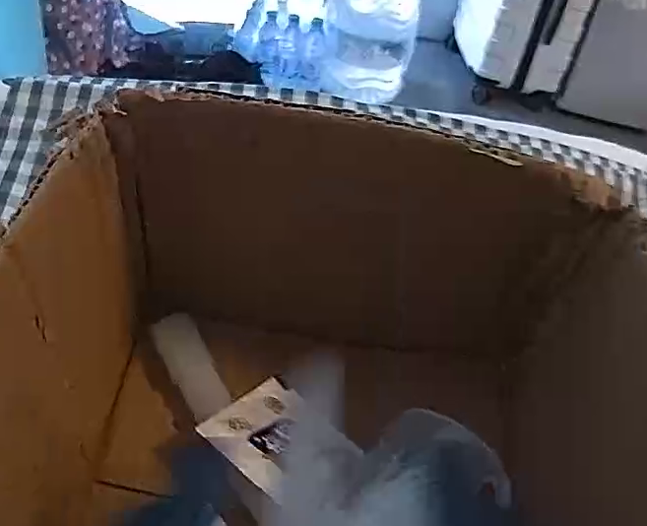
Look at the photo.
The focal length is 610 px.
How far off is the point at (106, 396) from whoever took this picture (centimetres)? Around 27cm.
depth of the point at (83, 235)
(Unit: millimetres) 216mm.
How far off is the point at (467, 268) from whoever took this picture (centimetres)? About 26cm from the camera.
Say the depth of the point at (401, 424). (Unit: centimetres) 29cm from the camera.
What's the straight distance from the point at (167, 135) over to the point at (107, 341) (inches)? Estimated: 4in.
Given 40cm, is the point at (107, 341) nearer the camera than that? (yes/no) Yes.
